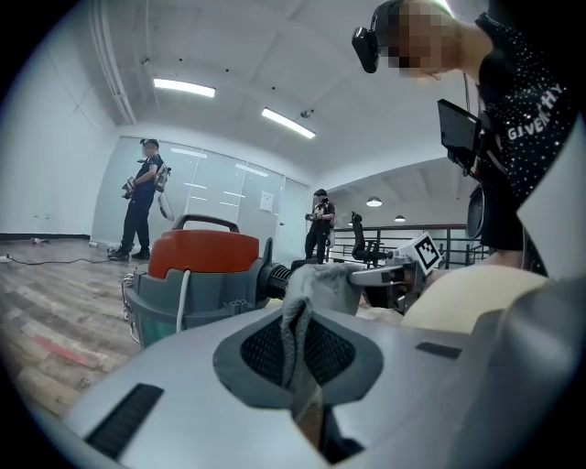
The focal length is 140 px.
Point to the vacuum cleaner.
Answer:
(198, 274)

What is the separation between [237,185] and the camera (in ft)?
10.151

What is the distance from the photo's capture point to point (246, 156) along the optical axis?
3179mm

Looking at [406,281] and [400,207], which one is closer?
[406,281]

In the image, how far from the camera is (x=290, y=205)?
393.8 cm

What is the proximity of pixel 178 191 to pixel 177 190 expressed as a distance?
30 millimetres

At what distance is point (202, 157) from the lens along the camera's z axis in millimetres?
2618

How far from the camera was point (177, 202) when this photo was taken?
2.391 m

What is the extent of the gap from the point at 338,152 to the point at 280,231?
2881mm

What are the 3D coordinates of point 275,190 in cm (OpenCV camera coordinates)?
(-48.4, -122.0, 363.8)

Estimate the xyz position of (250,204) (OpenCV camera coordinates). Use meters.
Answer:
(-1.046, -0.743, 3.277)

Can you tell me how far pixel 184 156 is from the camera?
2.391m

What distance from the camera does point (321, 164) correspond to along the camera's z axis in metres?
4.157

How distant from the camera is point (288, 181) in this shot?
3.887 meters

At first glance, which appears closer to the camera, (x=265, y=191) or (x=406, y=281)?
(x=406, y=281)

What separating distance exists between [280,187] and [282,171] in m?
0.482

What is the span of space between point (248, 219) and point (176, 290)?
10.747 feet

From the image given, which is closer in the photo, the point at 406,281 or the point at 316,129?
the point at 406,281
